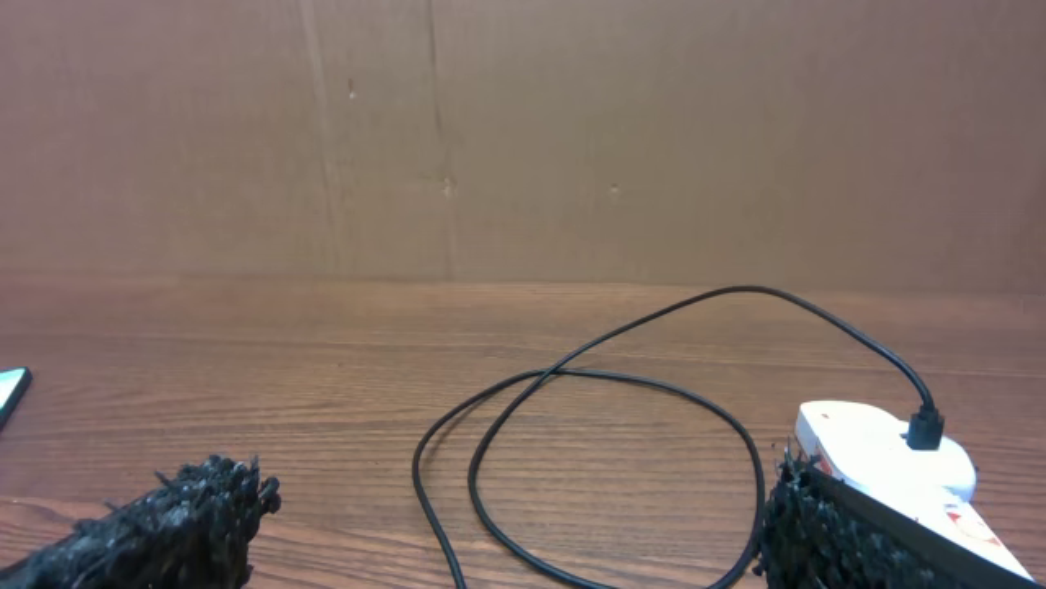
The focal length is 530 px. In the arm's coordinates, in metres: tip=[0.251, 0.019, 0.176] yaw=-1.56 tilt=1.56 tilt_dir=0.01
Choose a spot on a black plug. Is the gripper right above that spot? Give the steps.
Black plug: at (927, 419)
Where the gripper would land: below the image
Error right in the image ≈ 0.210 m
Error up in the image ≈ 0.150 m
Image right, in the arm's axes = (cos(yaw), sin(yaw)) = (cos(-1.56), sin(-1.56)) = (0.011, -1.000)
Image up, in the arm's axes = (-sin(yaw), cos(yaw)) = (1.000, 0.011)
Move = error right × image right + error up × image up = 0.210 × (0.011, -1.000) + 0.150 × (1.000, 0.011) = (0.152, -0.208) m
New position = tip + move = (0.251, 0.019) + (0.152, -0.208) = (0.403, -0.189) m
Length of the move = √(0.152² + (-0.208)²) = 0.258 m
Lined up (within 0.02 m)? 0.258 ≥ 0.02, so no
